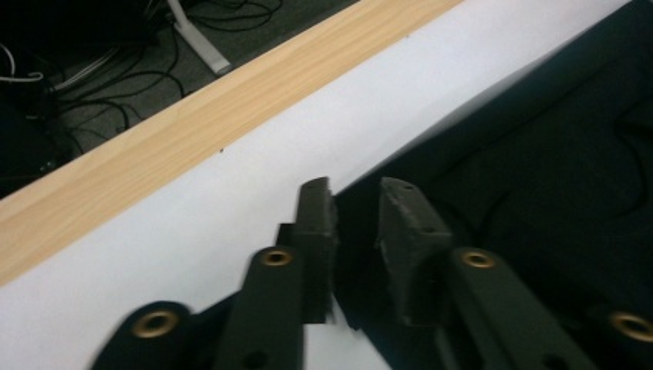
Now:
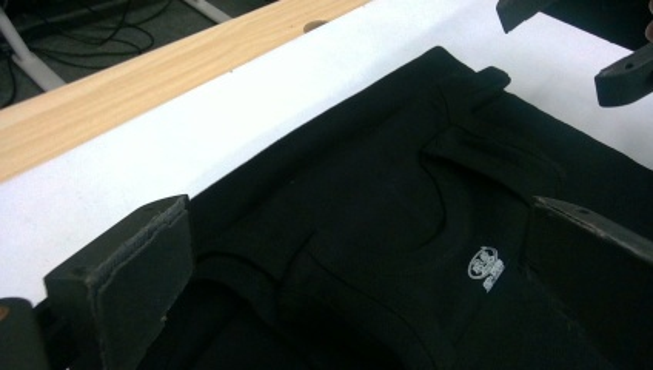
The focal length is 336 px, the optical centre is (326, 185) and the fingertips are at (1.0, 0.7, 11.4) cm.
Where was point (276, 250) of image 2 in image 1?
[475, 203]
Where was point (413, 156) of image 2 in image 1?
[608, 126]
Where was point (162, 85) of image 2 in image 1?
[341, 50]
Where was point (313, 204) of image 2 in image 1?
[505, 166]
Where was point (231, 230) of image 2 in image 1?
[438, 183]
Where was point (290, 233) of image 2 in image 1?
[486, 190]
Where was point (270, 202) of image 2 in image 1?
[469, 162]
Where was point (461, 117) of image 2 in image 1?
out of view
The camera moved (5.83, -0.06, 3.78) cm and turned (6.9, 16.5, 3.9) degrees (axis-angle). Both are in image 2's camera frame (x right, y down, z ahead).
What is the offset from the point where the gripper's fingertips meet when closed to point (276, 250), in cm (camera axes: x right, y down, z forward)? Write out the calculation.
Same point in image 1: (475, 203)
Lens distortion: small
Corrected for the turn = (475, 203) rotated by (-6.9, -16.5, -3.9) degrees = (373, 235)
Disparity in x = 373 − 276 = 97 px
Pixels from centre = 373 − 326 = 47 px
Depth = (focal length × move right − pixels from centre × move ahead) ÷ disparity = (336 × 5.83 − 47 × 3.78) ÷ 97 = (1958.88 − 177.66) ÷ 97 = 1781.22 ÷ 97 = 18.4 cm
Right of the camera = (x − centre x) × depth ÷ focal length = (276 − 326) × 18.4 ÷ 336 = -2.7 cm
Down from the camera = (y − centre y) × depth ÷ focal length = (250 − 185) × 18.4 ÷ 336 = 3.6 cm
Offset = (right, down, depth) − fingertips = (-2.7, 3.6, 18.4) − (1.0, 0.7, 11.4) = (-3.7, 2.9, 7.0) cm
Would the fingertips close on that exact spot? no
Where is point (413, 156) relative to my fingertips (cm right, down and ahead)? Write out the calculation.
Same point in image 1: (608, 126)
Lens distortion: small
Corrected for the turn = (608, 126) rotated by (-6.9, -16.5, -3.9) degrees = (467, 161)
Disparity in x = 467 − 413 = 54 px
Pixels from centre = 467 − 326 = 141 px
Depth = (focal length × move right − pixels from centre × move ahead) ÷ disparity = (336 × 5.83 − 141 × 3.78) ÷ 54 = (1958.88 − 532.98) ÷ 54 = 1425.9 ÷ 54 = 26.4 cm
Right of the camera = (x − centre x) × depth ÷ focal length = (413 − 326) × 26.4 ÷ 336 = 6.8 cm
Down from the camera = (y − centre y) × depth ÷ focal length = (156 − 185) × 26.4 ÷ 336 = -2.3 cm
Offset = (right, down, depth) − fingertips = (6.8, -2.3, 26.4) − (1.0, 0.7, 11.4) = (5.8, -3.0, 15.0) cm
Would the fingertips close on that exact spot? no
